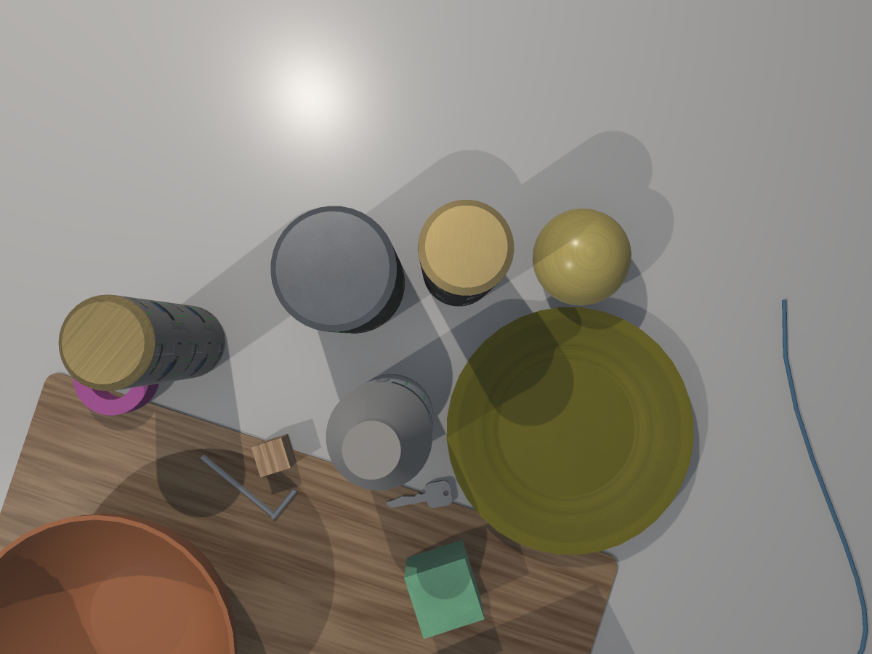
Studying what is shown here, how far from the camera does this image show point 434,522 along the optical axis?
19.84 inches

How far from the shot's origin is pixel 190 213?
51.0 centimetres

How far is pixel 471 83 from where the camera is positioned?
0.512 meters

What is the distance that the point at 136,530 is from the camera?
0.480 meters

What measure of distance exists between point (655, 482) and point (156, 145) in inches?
17.29

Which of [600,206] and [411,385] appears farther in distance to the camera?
[600,206]

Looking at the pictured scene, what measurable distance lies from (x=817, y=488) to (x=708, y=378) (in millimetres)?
114

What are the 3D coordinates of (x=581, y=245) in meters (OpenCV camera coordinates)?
(0.094, -0.052, 0.443)

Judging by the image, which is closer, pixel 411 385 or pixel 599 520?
pixel 411 385

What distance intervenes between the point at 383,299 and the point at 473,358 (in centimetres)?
11.2

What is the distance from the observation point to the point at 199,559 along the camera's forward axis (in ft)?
1.435

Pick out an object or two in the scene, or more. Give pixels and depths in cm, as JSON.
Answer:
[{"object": "bottle", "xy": [381, 432], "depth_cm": 35.1}, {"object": "key", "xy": [429, 495], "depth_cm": 50.1}]

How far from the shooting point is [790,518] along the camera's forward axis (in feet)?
1.660

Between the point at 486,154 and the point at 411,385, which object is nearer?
the point at 411,385

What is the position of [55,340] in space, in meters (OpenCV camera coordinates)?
(-0.281, 0.010, 0.509)

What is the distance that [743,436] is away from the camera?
1.663 feet

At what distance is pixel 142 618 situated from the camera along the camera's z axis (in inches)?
19.64

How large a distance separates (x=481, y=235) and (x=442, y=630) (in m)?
0.267
